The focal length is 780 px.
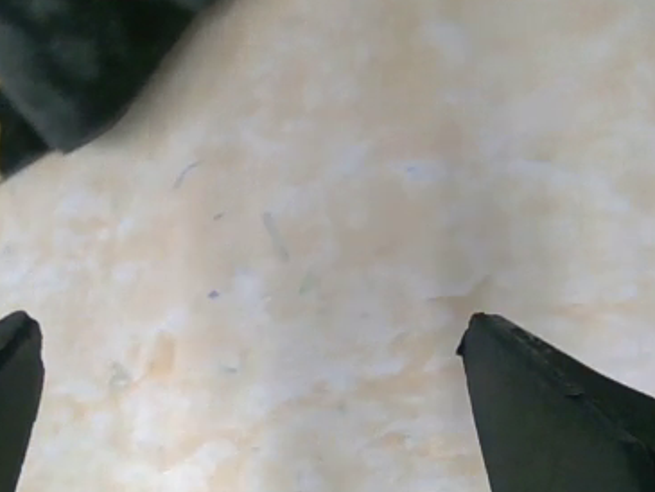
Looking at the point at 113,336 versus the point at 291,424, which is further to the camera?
the point at 113,336

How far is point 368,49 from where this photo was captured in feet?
1.106

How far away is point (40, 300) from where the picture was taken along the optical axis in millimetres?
380

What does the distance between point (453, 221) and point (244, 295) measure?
96 mm

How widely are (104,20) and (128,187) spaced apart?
0.086 metres

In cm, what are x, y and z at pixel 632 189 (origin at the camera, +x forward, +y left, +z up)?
(29.5, -11.3, 2.1)

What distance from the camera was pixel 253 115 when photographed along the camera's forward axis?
1.156 ft

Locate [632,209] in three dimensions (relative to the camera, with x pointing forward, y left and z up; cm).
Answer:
(29.4, -11.3, 1.4)

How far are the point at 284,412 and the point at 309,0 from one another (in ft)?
0.599

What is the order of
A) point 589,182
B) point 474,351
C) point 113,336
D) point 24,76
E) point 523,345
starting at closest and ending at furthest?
point 523,345 → point 474,351 → point 589,182 → point 24,76 → point 113,336

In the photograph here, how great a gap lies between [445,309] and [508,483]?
186 mm

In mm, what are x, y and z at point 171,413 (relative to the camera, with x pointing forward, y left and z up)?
(348, 71, -75)

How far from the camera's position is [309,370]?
32.9cm

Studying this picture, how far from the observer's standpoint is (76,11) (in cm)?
30.9

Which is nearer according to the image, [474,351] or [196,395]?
[474,351]

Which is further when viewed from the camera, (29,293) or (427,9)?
(29,293)

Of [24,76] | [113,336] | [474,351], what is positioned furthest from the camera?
[113,336]

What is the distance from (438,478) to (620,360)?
81 mm

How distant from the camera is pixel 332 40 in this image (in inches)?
13.52

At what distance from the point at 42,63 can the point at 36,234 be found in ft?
0.329

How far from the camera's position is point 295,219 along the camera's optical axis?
33.9 cm

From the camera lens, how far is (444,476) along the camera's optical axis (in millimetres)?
306

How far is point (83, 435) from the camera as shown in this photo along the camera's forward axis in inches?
14.26
